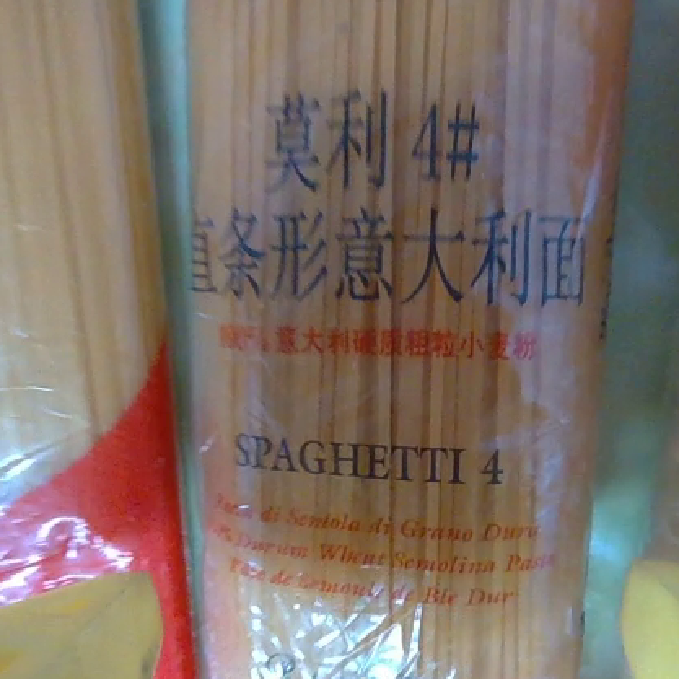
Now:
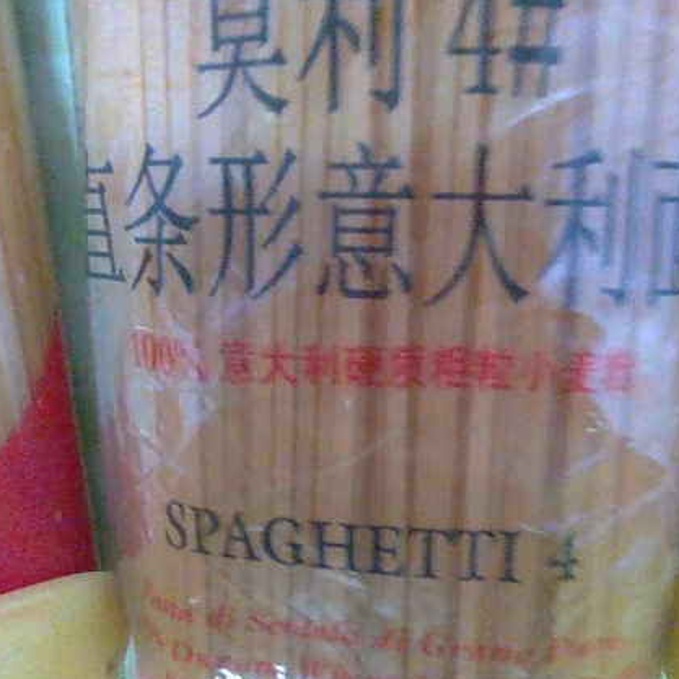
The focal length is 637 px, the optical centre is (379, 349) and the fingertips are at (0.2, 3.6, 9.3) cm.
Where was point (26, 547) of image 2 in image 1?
[139, 480]
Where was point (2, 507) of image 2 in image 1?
[126, 451]
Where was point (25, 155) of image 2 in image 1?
[152, 215]
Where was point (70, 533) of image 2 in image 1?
[166, 473]
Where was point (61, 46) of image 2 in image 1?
[182, 150]
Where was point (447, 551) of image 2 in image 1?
[417, 462]
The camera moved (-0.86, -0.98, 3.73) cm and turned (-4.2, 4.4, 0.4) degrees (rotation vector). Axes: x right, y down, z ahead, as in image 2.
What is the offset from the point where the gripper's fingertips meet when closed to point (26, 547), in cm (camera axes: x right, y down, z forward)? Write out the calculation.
Same point in image 1: (139, 480)
Lens distortion: small
With the camera's turn undone = (139, 480) rotated by (4.2, -4.4, -0.4) degrees = (86, 437)
Disparity in y = 437 - 547 = -110 px
Pixels from centre = 437 - 349 = 88 px
Depth = (focal length * move down - pixels from centre * move ahead) / disparity = (637 * (-0.98) - 88 * 3.73) / (-110) = (-624.26 - 328.24) / (-110) = -952.5 / (-110) = 8.7 cm
Right of the camera = (x - centre x) * depth / focal length = (26 - 379) * 8.7 / 637 = -4.8 cm
Down from the camera = (y - centre y) * depth / focal length = (547 - 349) * 8.7 / 637 = 2.7 cm
From the fingertips = (right, down, depth) - fingertips = (-4.8, 2.7, 8.7) - (0.2, 3.6, 9.3) = (-5.0, -0.9, -0.6) cm
If I closed now, would that point be between the fingertips? maybe
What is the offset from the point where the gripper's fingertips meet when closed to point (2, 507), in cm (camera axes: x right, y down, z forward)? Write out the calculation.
Same point in image 1: (126, 451)
Lens distortion: small
With the camera's turn undone = (126, 451) rotated by (4.2, -4.4, -0.4) degrees = (71, 408)
Disparity in y = 408 - 507 = -99 px
Pixels from centre = 408 - 349 = 59 px
Depth = (focal length * move down - pixels from centre * move ahead) / disparity = (637 * (-0.98) - 59 * 3.73) / (-99) = (-624.26 - 220.07) / (-99) = -844.33 / (-99) = 8.5 cm
Right of the camera = (x - centre x) * depth / focal length = (2 - 379) * 8.5 / 637 = -5.0 cm
Down from the camera = (y - centre y) * depth / focal length = (507 - 349) * 8.5 / 637 = 2.1 cm
From the fingertips = (right, down, depth) - fingertips = (-5.0, 2.1, 8.5) - (0.2, 3.6, 9.3) = (-5.2, -1.5, -0.8) cm
If I closed now, would that point be between the fingertips? no
